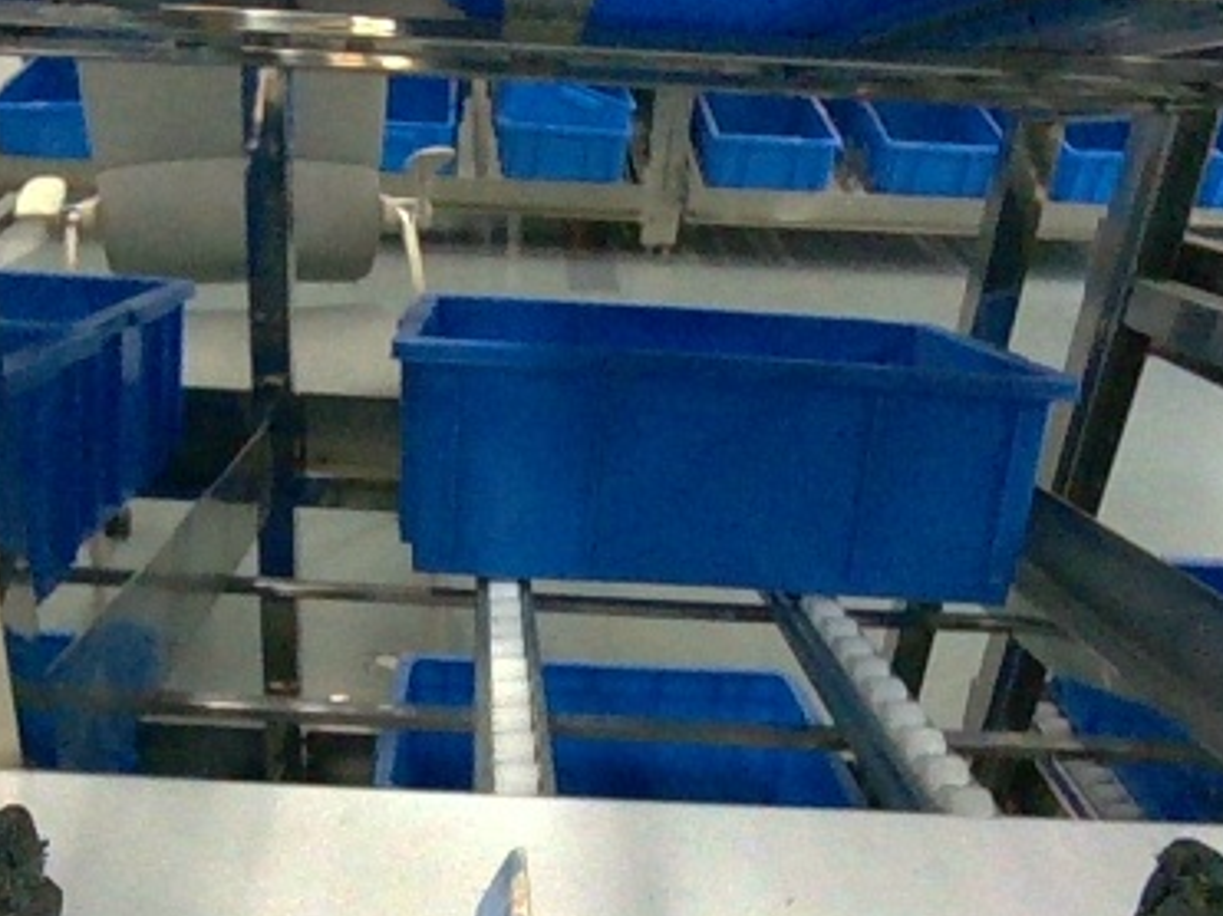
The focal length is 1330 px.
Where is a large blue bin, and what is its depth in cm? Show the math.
Location: (588, 439)
Opposite edges: (405, 432), (1034, 465)
Apparent size = sqrt((1034 - 405)^2 + (465 - 432)^2) = 630 px
Actual size: about 43.6 cm
Depth = focal length * actual size / apparent size = 1330 * 43.6 / 630 = 92.0 cm
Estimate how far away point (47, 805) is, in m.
0.512
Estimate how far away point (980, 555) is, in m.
0.941
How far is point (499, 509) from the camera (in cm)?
92.8
